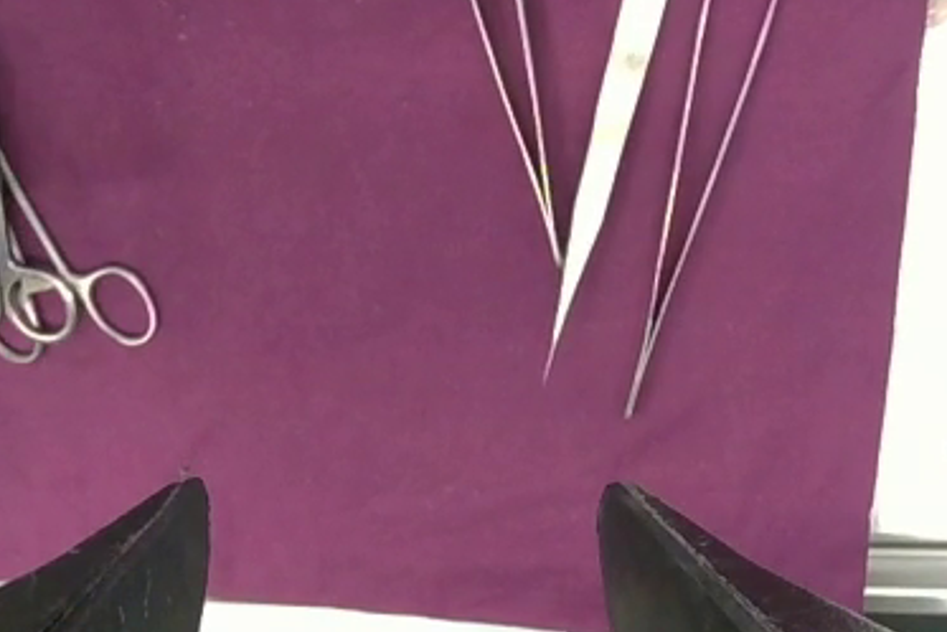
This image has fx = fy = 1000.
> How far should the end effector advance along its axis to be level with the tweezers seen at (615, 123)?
Around 13.6 cm to go.
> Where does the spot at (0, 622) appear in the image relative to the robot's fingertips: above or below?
The spot at (0, 622) appears below the robot's fingertips in the image.
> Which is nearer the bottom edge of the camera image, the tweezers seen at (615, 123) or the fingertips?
The fingertips are nearer the bottom of the camera image than the tweezers seen at (615, 123).
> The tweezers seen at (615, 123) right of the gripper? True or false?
True.
